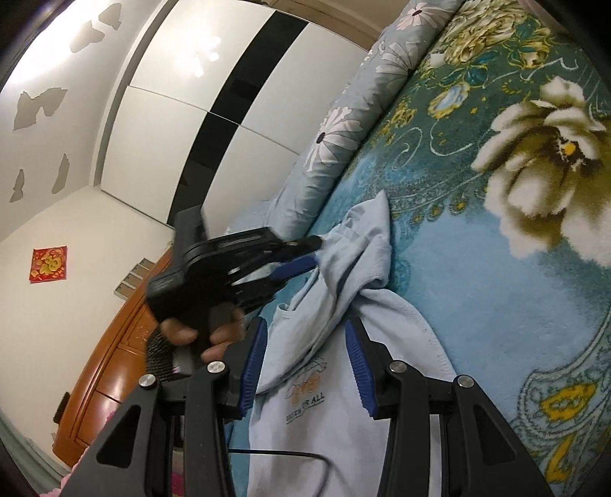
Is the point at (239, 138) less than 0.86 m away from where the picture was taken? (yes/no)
no

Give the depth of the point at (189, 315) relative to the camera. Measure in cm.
Approximately 18.1 cm.

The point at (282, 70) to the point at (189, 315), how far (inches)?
roughly 71.1 in

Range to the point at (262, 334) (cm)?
I'd estimate 10.9 cm.

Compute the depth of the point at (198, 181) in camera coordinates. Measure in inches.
Around 67.2 in.

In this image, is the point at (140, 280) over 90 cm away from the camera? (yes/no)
yes

